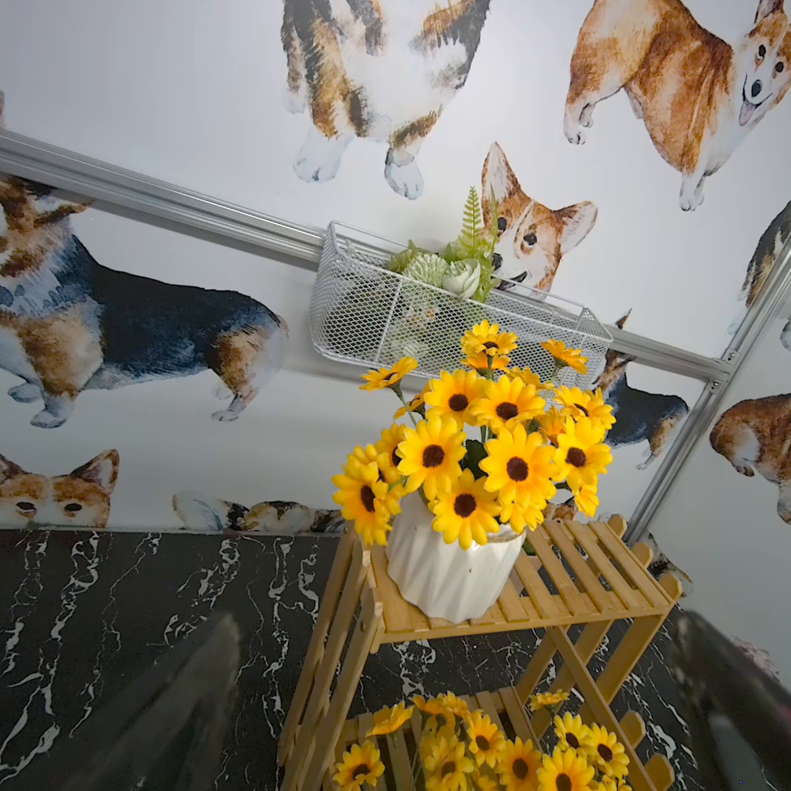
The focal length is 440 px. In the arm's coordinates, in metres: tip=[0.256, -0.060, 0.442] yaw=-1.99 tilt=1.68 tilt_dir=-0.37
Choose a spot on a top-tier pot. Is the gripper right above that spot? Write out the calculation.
Top-tier pot: at (448, 575)
Spot straight below the gripper: below the picture
Gap right in the picture ≈ 0.037 m
Gap up in the picture ≈ 0.153 m
Picture right, in the arm's axes = (cos(yaw), sin(yaw)) = (cos(-1.99), sin(-1.99)) = (-0.407, -0.913)
Picture up, in the arm's axes = (-sin(yaw), cos(yaw)) = (0.913, -0.407)
Move = gap right × picture right + gap up × picture up = 0.037 × (-0.407, -0.913) + 0.153 × (0.913, -0.407) = (0.125, -0.096) m
Goal = tip + move = (0.256, -0.060) + (0.125, -0.096) = (0.381, -0.156) m
Length of the move = √(0.125² + (-0.096)²) = 0.158 m
Lined up (within 0.02 m)? 0.158 ≥ 0.02, so no
